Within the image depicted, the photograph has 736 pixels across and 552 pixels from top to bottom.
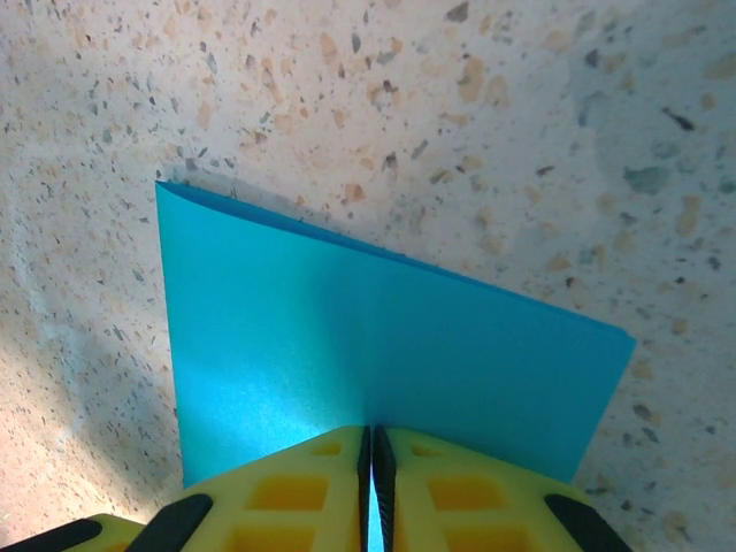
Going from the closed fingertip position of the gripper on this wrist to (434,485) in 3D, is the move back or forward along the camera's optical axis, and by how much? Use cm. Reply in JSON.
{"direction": "back", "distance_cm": 2.5}

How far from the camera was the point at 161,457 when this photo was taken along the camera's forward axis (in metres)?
0.146

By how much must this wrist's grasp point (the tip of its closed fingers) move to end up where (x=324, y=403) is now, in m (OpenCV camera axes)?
(-0.011, -0.009, 0.001)

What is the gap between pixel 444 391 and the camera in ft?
0.256

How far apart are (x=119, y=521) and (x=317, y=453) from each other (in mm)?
95

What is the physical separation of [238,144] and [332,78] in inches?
0.98

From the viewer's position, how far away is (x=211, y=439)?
0.122 m

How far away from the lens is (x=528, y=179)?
0.062 meters

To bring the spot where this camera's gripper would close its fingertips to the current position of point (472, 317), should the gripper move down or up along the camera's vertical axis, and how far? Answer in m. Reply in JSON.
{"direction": "up", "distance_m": 0.029}

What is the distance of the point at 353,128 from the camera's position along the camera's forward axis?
0.073m

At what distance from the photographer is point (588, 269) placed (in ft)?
0.203

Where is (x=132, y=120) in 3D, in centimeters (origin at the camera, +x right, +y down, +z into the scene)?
(-5.3, -3.6, 10.0)

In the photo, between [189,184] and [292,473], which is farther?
[189,184]

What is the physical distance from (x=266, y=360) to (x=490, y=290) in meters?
0.054

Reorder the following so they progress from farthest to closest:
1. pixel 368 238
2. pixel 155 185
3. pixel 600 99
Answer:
1. pixel 155 185
2. pixel 368 238
3. pixel 600 99

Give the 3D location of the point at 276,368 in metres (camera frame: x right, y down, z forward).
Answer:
(-0.020, 0.019, 0.098)

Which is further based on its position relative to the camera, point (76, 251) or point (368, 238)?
point (76, 251)

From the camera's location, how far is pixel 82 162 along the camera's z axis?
115 millimetres

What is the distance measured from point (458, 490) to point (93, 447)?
0.162 meters

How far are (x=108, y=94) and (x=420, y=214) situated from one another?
0.080 m

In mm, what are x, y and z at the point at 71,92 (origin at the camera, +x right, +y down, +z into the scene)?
(-72, -46, 108)

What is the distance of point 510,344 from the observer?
6.9 cm

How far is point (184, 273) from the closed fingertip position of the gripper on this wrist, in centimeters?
5.8

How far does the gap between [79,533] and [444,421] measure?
0.369ft

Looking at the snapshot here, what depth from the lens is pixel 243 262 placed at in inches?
3.64

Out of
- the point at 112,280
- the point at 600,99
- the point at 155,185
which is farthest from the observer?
the point at 112,280
